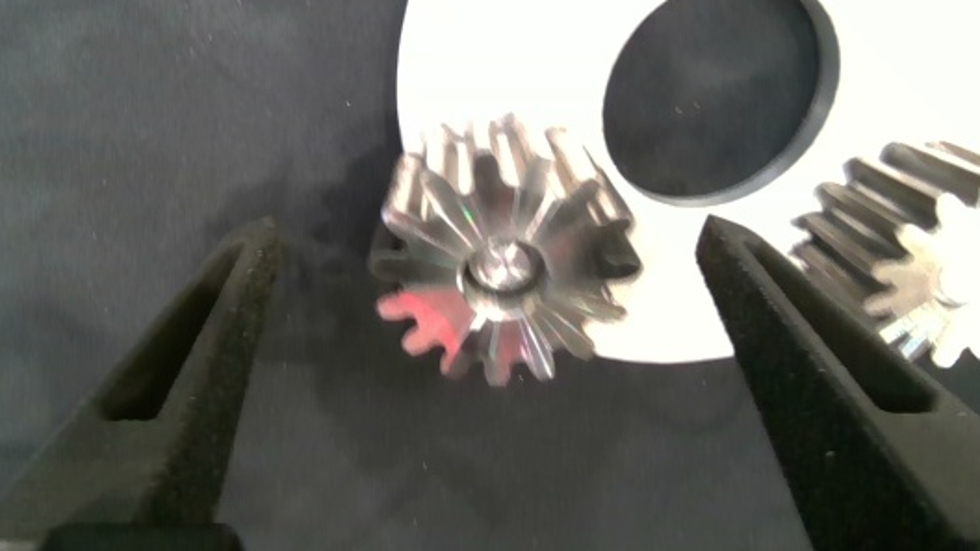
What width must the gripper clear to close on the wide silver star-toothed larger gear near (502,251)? around 1.6 in
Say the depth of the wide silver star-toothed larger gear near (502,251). around 4.2 in
